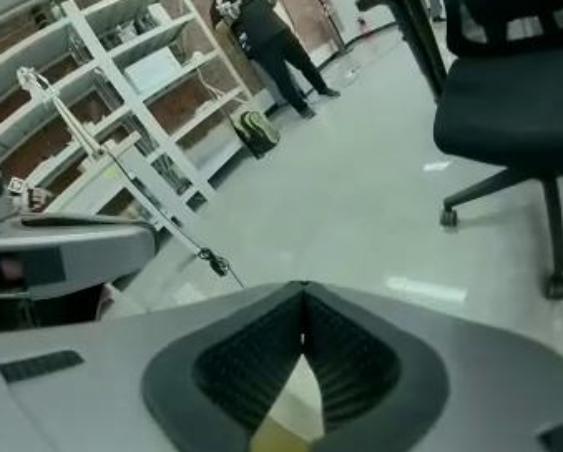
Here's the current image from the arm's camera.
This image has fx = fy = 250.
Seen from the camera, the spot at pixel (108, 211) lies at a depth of 82.8 inches.
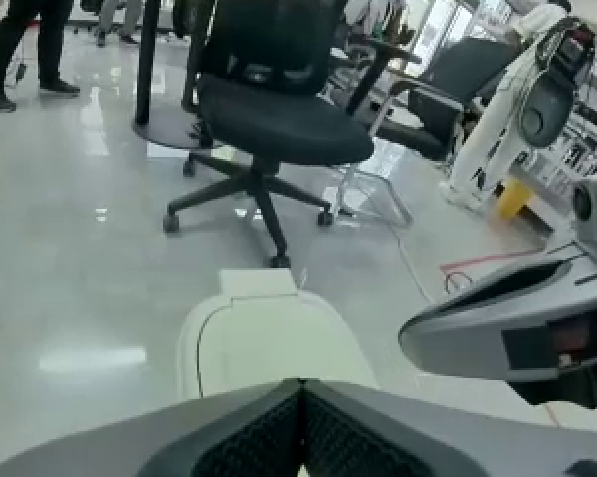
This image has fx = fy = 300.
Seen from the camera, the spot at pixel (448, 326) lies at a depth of 5.1 inches.
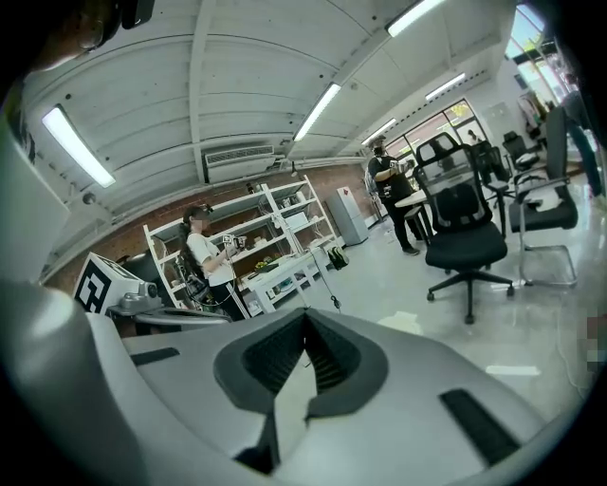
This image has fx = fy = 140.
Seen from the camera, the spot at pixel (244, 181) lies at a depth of 111.7 inches.
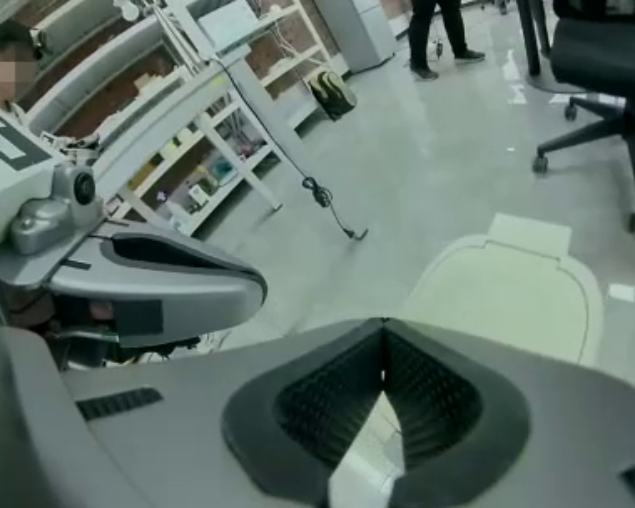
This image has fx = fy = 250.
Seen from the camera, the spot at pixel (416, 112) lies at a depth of 51.5 inches.
